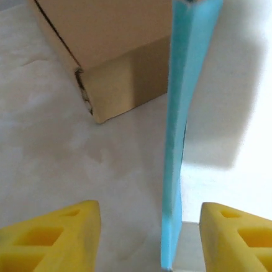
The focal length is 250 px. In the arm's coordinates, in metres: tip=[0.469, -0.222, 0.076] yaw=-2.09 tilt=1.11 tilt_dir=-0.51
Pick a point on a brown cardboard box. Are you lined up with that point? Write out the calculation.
Brown cardboard box: at (108, 36)
Spot straight below the gripper: (152, 246)
Offset right in the picture: about -0.028 m
Offset up in the picture: about 0.124 m
Picture right, in the arm's axes = (cos(yaw), sin(yaw)) = (cos(-2.09), sin(-2.09)) = (-0.496, -0.868)
Picture up, in the arm's axes = (-sin(yaw), cos(yaw)) = (0.868, -0.496)
Move = offset right * picture right + offset up * picture up = -0.028 * (-0.496, -0.868) + 0.124 * (0.868, -0.496) = (0.122, -0.037) m
Goal = tip + move = (0.469, -0.222) + (0.122, -0.037) = (0.591, -0.259) m
Length of the move = sqrt(0.122^2 + (-0.037)^2) = 0.127 m
Lined up (within 0.02 m)? 0.127 >= 0.02, so no
